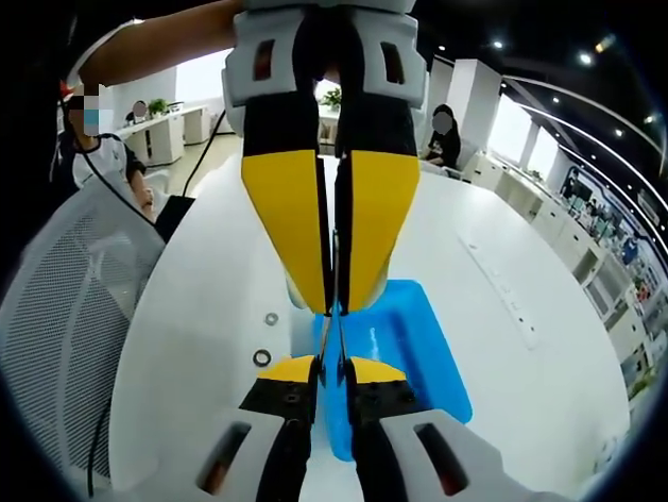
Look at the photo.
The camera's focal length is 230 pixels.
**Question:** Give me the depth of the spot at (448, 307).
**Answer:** Approximately 288 millimeters

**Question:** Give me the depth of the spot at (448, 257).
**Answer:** Approximately 383 millimeters

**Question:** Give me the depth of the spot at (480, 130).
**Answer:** Approximately 3122 millimeters

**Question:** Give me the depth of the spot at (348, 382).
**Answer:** Approximately 83 millimeters

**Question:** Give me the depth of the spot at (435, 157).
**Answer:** Approximately 1915 millimeters

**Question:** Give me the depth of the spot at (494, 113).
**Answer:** Approximately 2861 millimeters

